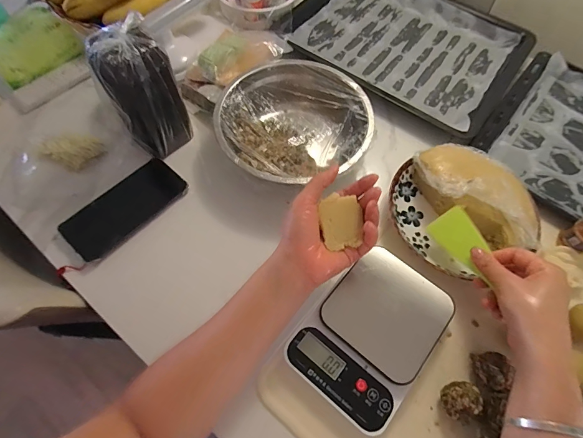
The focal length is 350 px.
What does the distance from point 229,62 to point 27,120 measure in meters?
0.32

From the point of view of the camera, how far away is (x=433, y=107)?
56.0 centimetres

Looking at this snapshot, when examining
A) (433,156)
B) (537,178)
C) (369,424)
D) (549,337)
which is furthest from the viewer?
(537,178)

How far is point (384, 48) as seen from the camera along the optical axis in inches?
24.51

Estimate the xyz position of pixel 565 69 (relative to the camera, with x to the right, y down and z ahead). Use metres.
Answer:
(0.469, -0.255, 0.593)

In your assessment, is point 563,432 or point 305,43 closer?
point 563,432

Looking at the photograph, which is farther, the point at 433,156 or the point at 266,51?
the point at 266,51

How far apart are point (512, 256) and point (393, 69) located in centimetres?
37.9

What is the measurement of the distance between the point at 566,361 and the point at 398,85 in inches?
17.89

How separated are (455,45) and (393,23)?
4.73 inches

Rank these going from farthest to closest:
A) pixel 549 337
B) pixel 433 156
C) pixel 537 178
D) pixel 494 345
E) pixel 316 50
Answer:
1. pixel 316 50
2. pixel 537 178
3. pixel 433 156
4. pixel 494 345
5. pixel 549 337

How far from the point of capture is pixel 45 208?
472mm

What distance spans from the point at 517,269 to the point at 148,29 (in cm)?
57.2

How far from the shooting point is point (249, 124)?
0.48m

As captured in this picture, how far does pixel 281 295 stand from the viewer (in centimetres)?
33.9

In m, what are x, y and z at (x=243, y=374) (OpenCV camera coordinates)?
(-0.046, 0.151, 0.336)

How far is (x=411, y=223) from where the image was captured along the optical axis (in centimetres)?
46.9

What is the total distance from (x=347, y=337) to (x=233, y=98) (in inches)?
13.63

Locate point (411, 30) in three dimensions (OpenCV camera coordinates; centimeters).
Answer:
(22.3, -35.1, 64.5)

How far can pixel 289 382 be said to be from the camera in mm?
380

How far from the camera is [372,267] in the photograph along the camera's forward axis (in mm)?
415

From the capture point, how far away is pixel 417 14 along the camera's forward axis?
0.66m

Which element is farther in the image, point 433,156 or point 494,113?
point 494,113
